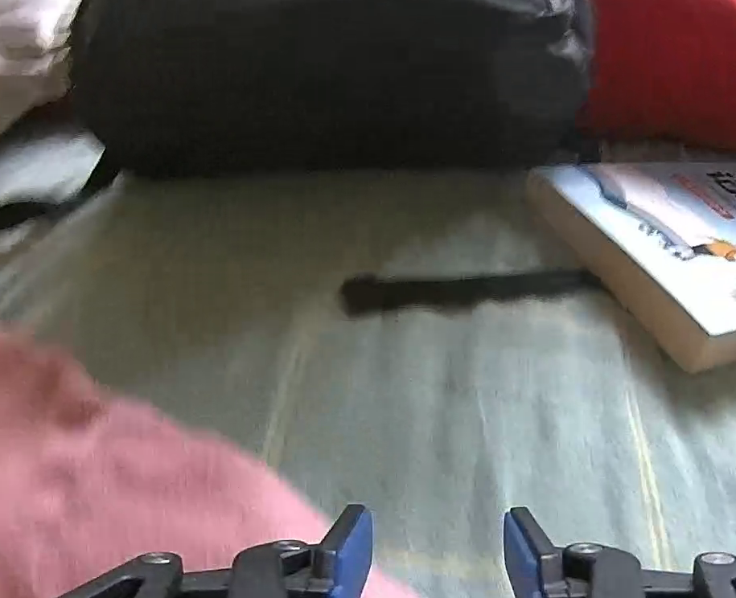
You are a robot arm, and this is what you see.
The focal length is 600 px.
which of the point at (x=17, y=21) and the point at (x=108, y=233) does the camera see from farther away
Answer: the point at (x=17, y=21)
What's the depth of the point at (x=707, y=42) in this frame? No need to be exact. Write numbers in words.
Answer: forty-three centimetres
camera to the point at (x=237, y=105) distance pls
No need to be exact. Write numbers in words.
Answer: thirty-four centimetres
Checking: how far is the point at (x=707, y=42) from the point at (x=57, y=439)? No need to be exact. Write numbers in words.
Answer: fifty-five centimetres
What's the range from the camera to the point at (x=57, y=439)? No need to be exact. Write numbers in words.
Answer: twenty-one centimetres
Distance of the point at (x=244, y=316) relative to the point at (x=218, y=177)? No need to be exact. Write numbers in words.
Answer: sixteen centimetres
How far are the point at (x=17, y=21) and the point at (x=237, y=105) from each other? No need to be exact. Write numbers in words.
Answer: thirty-two centimetres
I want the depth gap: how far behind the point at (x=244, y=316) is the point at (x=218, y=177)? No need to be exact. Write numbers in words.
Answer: twelve centimetres
